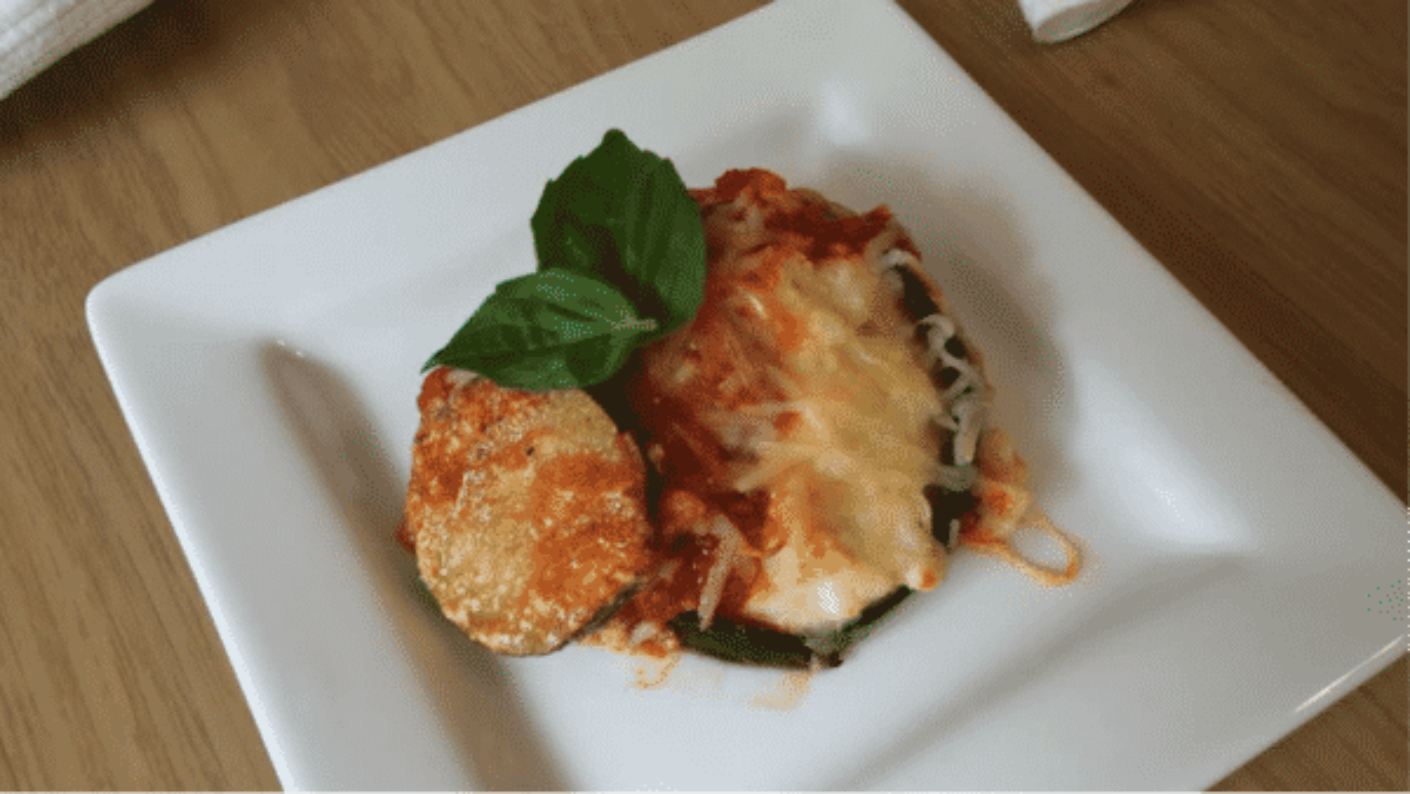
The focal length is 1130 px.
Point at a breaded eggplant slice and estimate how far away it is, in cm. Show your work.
Location: (525, 510)
Endpoints: (466, 372), (574, 635)
Apparent size = √((574 − 466)² + (635 − 372)²) = 284 px
Real size ≈ 7.0 cm
Depth = focal length × real size / apparent size = 1130 × 7.0 / 284 = 27.9 cm
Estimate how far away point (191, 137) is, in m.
0.392
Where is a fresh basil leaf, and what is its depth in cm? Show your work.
Location: (548, 332)
Endpoints: (426, 362), (652, 320)
Apparent size = √((652 − 426)² + (362 − 320)²) = 230 px
Real size ≈ 5.7 cm
Depth = focal length × real size / apparent size = 1130 × 5.7 / 230 = 28.0 cm
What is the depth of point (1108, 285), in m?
0.321
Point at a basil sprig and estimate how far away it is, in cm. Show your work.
Location: (591, 276)
Endpoints: (497, 381), (680, 177)
Apparent size = √((680 − 497)² + (381 − 177)²) = 274 px
Real size ≈ 7.0 cm
Depth = focal length × real size / apparent size = 1130 × 7.0 / 274 = 28.9 cm
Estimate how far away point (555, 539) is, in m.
0.275
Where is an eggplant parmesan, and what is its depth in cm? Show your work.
Location: (734, 456)
Endpoints: (433, 588), (978, 358)
Apparent size = √((978 − 433)² + (588 − 358)²) = 592 px
Real size ≈ 15.3 cm
Depth = focal length × real size / apparent size = 1130 × 15.3 / 592 = 29.2 cm
